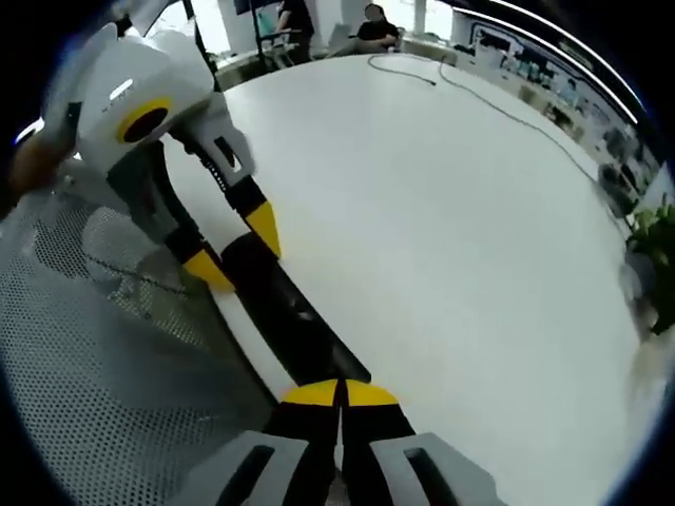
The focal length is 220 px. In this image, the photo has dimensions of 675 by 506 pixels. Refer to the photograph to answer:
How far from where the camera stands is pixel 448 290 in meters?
0.159

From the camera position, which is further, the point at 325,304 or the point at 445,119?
the point at 445,119

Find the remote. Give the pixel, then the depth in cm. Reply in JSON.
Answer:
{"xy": [280, 305], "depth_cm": 15.1}

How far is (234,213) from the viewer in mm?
208

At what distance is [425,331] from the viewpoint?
0.147 m

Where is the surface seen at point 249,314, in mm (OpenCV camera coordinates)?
(-68, 33, 158)

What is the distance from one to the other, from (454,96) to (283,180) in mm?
480

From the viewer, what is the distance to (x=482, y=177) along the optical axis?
0.215 meters

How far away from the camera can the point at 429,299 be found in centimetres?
15.7

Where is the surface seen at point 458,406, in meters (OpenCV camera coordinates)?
(0.085, 0.096, 0.120)

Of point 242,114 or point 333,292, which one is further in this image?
point 242,114

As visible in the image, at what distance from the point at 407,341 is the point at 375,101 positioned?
0.395 metres

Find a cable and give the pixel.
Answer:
(495, 106)

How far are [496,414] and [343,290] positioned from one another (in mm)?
160

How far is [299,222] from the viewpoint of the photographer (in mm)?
195

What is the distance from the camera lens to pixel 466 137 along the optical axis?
0.843 feet

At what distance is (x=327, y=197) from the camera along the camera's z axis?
0.676 feet

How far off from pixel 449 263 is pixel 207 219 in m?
0.243

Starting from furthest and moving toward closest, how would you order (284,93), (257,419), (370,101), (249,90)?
(249,90) → (284,93) → (370,101) → (257,419)
